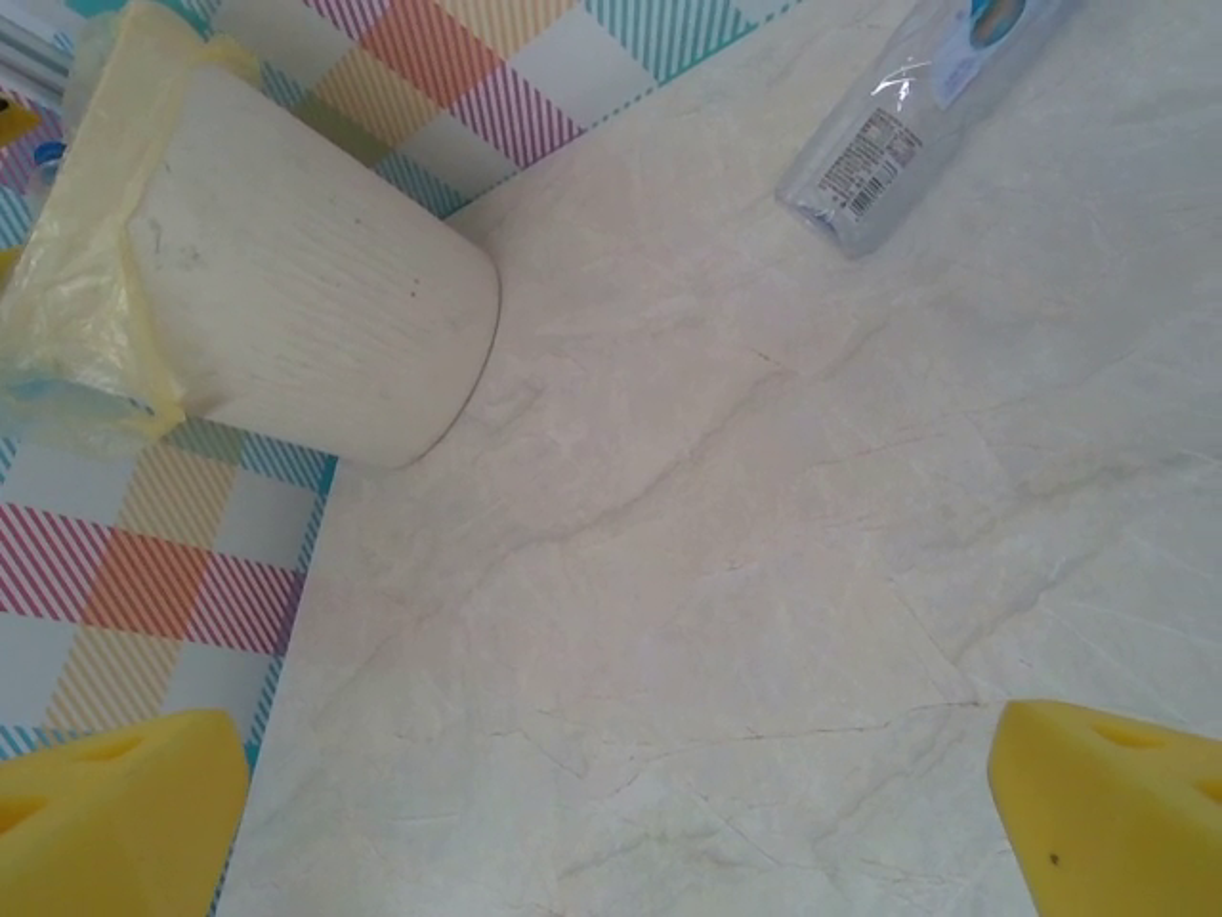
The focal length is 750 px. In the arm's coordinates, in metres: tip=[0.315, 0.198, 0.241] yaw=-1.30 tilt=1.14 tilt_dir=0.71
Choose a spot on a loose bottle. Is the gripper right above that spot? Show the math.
Loose bottle: at (919, 113)
Going straight down, the gripper lands at: (1104, 822)
Error right in the picture ≈ 0.021 m, ignoring height (the point only appears left of the landing spot because of the viewpoint)
Error up in the picture ≈ 0.282 m
Picture right, in the arm's axes = (cos(yaw), sin(yaw)) = (cos(-1.30), sin(-1.30)) = (0.267, -0.964)
Picture up, in the arm's axes = (-sin(yaw), cos(yaw)) = (0.964, 0.267)
Move = error right × picture right + error up × picture up = 0.021 × (0.267, -0.964) + 0.282 × (0.964, 0.267) = (0.277, 0.055) m
Goal = tip + move = (0.315, 0.198) + (0.277, 0.055) = (0.592, 0.253) m
Length of the move = √(0.277² + 0.055²) = 0.282 m
Lined up (within 0.02 m)? 0.282 ≥ 0.02, so no
